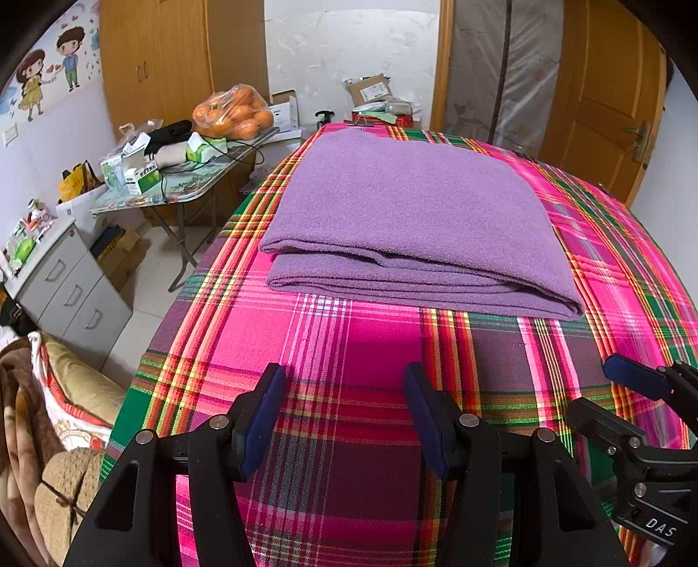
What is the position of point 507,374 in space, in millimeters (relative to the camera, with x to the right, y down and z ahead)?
(87, 41, 125)

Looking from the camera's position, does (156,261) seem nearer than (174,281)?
No

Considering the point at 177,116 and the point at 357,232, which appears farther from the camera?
the point at 177,116

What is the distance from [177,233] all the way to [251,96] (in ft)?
3.230

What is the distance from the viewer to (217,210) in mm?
1245

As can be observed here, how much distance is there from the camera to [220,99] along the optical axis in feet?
2.233

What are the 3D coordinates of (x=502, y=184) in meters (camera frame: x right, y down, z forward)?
(0.132, -0.098, 0.186)

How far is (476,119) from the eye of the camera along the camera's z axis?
132.0 centimetres

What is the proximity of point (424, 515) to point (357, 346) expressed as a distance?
0.090 metres

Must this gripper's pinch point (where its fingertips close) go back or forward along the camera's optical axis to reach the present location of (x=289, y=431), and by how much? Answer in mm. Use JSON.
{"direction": "back", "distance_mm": 23}

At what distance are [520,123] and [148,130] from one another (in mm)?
2065

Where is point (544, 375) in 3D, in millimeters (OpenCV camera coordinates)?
(115, 44, 122)

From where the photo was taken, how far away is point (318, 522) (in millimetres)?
82

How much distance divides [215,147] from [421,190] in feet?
2.514

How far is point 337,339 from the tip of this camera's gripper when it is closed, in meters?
0.017

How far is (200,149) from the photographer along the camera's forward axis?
0.634 m

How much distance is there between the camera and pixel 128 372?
0.787m

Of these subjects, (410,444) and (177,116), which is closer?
(410,444)

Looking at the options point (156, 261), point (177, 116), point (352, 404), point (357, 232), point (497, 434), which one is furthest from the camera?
point (156, 261)

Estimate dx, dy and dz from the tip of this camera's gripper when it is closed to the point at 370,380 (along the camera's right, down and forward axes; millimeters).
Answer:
(11, 4, -5)

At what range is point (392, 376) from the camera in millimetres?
126

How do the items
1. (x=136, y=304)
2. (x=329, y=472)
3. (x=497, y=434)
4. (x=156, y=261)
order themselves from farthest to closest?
(x=156, y=261), (x=136, y=304), (x=329, y=472), (x=497, y=434)

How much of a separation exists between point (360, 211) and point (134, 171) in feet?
2.629

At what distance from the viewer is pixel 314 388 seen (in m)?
0.122

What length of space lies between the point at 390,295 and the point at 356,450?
87 mm

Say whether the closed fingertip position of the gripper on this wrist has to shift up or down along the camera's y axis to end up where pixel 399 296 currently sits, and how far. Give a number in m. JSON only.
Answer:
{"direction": "up", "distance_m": 0.036}

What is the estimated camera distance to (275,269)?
154 mm
